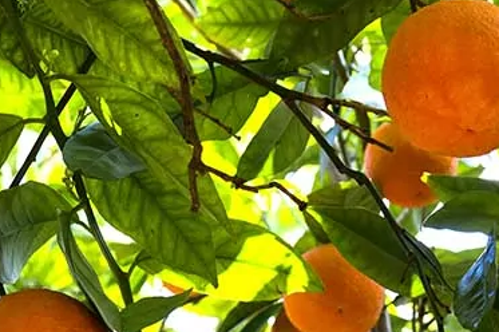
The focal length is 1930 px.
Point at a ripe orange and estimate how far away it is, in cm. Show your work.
Location: (460, 78)
Edge pixels: (420, 147), (498, 7)
Apparent size = √((498 - 420)² + (147 - 7)²) = 160 px
Actual size ≈ 7.3 cm
Distance = focal length × actual size / apparent size = 1930 × 7.3 / 160 = 88.1 cm
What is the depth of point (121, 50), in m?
0.855
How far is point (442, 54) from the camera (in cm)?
87.0
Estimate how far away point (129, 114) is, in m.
0.877
